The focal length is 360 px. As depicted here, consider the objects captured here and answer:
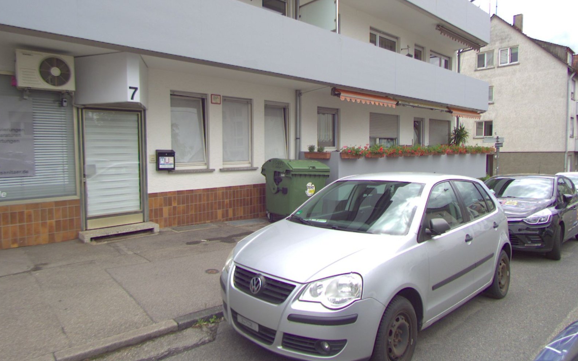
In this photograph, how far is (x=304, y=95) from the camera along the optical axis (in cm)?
982

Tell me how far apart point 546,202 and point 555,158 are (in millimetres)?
25030

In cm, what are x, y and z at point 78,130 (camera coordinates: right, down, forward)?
(-357, -82, 589)

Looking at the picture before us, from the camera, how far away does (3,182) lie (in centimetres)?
532

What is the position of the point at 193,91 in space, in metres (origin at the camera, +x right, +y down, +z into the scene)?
(-2.04, -1.83, 7.53)

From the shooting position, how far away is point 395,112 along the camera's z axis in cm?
1328

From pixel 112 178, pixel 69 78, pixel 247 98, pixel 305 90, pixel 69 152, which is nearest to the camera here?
pixel 69 78

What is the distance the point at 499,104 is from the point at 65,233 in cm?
3130

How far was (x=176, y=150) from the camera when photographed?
7.47 metres

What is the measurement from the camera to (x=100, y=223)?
6340 millimetres

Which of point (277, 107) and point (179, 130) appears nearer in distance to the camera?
point (179, 130)

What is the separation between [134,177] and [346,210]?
14.0ft

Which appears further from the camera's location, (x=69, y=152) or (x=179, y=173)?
(x=179, y=173)

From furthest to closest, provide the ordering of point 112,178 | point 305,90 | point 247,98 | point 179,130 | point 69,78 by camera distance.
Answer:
point 305,90, point 247,98, point 179,130, point 112,178, point 69,78

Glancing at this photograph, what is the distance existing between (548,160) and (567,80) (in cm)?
540

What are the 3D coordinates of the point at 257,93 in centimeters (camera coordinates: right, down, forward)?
(-77, -204, 871)

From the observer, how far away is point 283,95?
30.4ft

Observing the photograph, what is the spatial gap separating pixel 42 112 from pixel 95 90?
0.92m

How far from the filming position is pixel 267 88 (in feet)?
29.3

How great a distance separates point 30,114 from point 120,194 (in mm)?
1934

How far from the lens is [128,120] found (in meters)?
6.63

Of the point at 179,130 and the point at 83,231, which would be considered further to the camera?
the point at 179,130

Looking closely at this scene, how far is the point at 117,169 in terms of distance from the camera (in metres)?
6.58
